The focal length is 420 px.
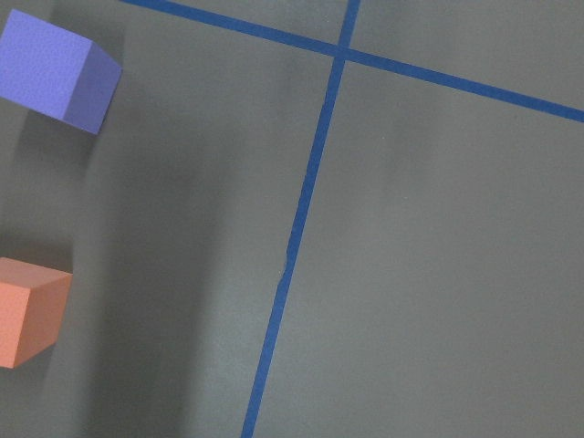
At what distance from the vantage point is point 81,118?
320mm

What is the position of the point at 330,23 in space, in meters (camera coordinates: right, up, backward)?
(0.033, 0.168, -0.363)

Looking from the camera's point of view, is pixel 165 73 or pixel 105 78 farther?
pixel 165 73

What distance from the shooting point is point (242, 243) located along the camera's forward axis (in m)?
0.365

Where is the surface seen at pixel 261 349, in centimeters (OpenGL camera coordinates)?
(-2.7, -11.6, -36.8)

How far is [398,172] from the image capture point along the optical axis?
1.213 feet

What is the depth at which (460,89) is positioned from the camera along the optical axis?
370 mm

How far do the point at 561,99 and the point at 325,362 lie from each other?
1.033 feet

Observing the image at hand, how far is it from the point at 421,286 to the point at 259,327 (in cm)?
14.7

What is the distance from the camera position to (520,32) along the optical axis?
371 millimetres

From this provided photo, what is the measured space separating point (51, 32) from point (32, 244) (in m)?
0.172

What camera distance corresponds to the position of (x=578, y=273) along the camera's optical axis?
0.380m

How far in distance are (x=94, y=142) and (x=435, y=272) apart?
31.6 cm

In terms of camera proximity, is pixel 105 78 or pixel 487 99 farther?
pixel 487 99

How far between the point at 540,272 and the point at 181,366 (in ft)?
1.083

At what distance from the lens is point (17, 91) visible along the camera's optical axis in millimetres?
294

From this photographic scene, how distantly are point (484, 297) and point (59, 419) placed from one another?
38.6 centimetres

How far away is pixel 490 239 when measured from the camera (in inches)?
14.77

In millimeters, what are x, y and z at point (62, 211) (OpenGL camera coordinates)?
(-195, 5, -356)

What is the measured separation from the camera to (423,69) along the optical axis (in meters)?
0.368
